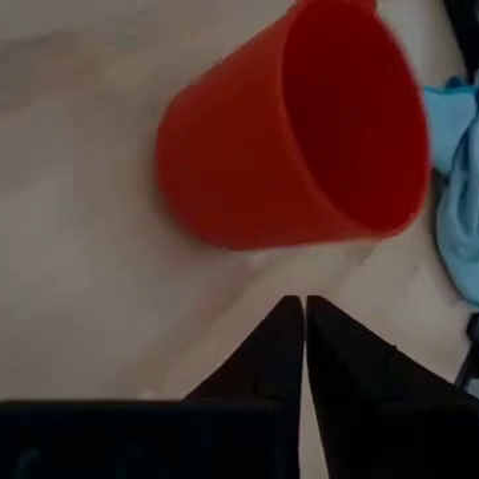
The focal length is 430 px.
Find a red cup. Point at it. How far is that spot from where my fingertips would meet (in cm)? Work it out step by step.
Where the fingertips would meet: pixel (307, 318), depth ~ 11.0 cm
Red cup: pixel (286, 173), depth ~ 13.0 cm
Forward = object depth - fingertip depth = 13.0 - 11.0 = 2.0 cm
Right of the fingertips ~ -0.4 cm
Down from the fingertips ~ -4.0 cm
Distance = sqrt(forward**2 + right**2 + down**2) = sqrt(2.0**2 + (-0.4)**2 + (-4.0)**2) = 4.5 cm
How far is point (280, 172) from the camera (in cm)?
13.2
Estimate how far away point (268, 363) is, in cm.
6.9
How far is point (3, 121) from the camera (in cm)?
15.6
